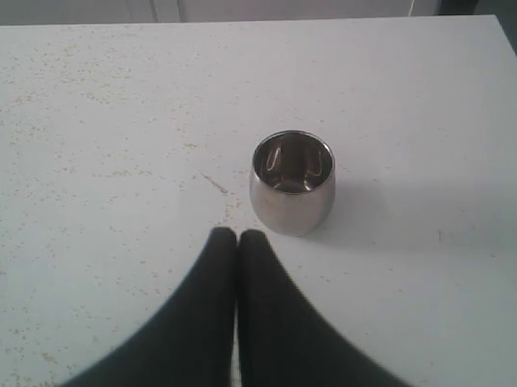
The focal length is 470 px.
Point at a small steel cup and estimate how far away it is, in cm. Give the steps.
Location: (293, 162)
Opposite edges: (292, 131), (292, 234)
Span in pixels = 234 − 131 = 103 px
Real span ≈ 9.4 cm
Depth = focal length × real span ÷ span in pixels = 470 × 9.4 ÷ 103 = 42.9 cm
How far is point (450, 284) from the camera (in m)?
0.398
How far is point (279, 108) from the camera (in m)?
0.550
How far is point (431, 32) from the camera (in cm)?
62.2
